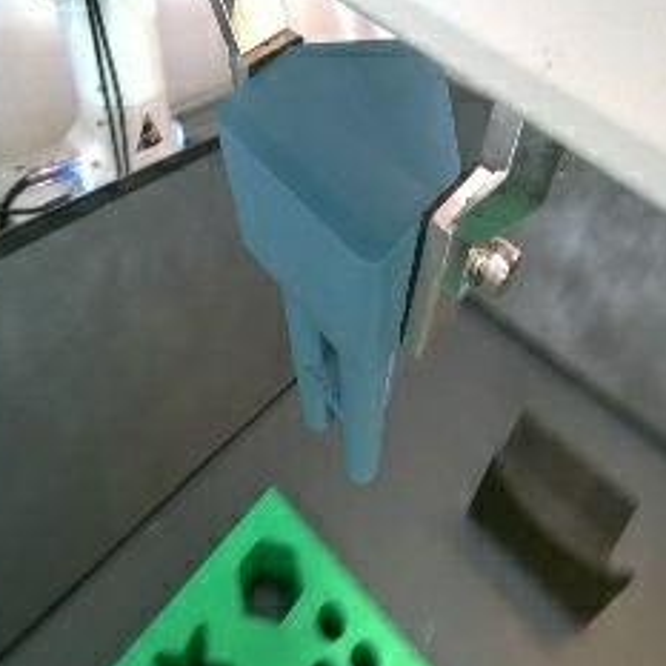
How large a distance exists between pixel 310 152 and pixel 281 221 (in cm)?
1.7

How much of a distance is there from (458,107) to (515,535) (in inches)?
18.34

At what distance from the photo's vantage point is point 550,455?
1.543 ft

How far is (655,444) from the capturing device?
1.731 ft

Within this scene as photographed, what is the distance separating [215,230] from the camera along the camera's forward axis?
460mm

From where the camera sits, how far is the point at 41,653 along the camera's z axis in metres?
0.339

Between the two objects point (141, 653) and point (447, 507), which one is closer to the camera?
point (141, 653)

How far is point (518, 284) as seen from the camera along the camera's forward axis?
1.985ft

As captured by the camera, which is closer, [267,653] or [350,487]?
[267,653]

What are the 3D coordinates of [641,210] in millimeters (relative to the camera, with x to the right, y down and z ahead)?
(378, -113, 561)

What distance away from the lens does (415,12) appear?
7.8 centimetres

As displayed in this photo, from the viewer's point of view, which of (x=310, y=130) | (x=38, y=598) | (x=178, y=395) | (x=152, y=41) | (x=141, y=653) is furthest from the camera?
(x=152, y=41)

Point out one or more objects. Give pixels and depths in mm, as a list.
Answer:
- board (230, 624): 321 mm

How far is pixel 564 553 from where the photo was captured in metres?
0.384

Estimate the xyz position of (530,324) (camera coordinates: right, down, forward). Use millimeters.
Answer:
(257, -8, 593)

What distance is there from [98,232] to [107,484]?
16.8 centimetres

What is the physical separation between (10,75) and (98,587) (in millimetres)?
670

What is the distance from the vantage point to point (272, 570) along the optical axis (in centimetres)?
38.1
